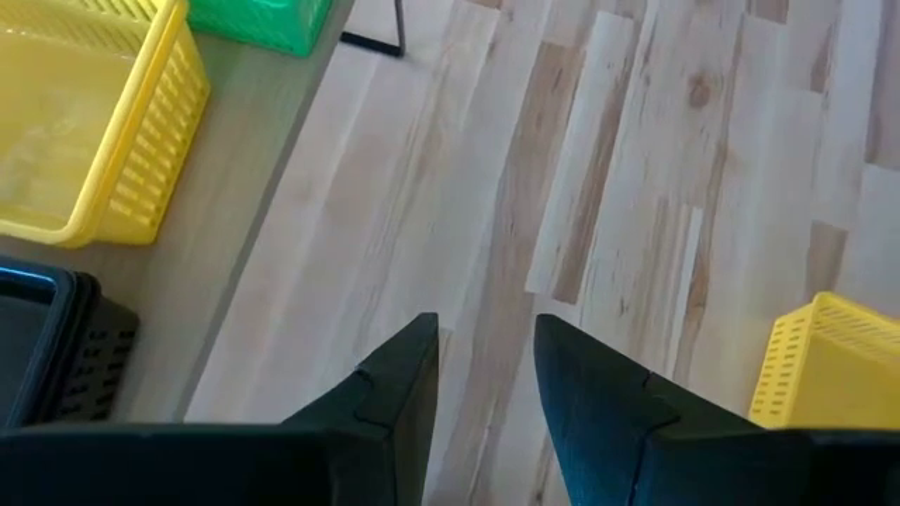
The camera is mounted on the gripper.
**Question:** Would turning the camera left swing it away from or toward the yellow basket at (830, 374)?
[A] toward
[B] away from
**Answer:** B

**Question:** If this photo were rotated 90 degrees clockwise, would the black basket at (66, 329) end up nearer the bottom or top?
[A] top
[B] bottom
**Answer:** A

